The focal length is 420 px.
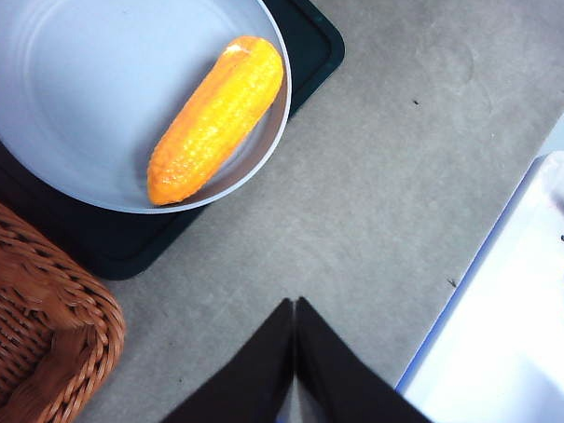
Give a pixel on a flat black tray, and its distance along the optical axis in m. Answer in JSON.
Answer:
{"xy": [311, 39], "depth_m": 0.361}

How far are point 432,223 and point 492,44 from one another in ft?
0.671

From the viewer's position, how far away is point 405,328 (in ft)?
1.129

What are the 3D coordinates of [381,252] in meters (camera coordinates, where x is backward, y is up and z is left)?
(-0.350, -0.035, -0.083)

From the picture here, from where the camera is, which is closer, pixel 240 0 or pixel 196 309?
pixel 196 309

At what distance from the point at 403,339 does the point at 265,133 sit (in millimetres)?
198

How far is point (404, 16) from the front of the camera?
0.397 metres

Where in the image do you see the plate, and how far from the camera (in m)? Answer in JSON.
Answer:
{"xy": [65, 95], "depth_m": 0.295}

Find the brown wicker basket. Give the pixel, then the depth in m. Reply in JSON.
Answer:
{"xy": [46, 309], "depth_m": 0.255}

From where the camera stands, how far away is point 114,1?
12.45 inches

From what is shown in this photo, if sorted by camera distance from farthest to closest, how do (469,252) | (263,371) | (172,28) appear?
1. (469,252)
2. (172,28)
3. (263,371)

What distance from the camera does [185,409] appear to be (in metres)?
0.072

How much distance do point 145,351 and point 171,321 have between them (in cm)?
2.4

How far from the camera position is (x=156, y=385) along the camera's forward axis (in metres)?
0.288

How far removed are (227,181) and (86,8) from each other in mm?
163

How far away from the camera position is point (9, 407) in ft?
0.804

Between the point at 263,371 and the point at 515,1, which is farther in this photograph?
the point at 515,1

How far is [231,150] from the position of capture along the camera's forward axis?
0.951ft

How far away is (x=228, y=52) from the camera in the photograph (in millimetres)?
301

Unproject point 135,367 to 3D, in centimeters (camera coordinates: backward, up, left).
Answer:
(-28.6, -10.4, 9.7)
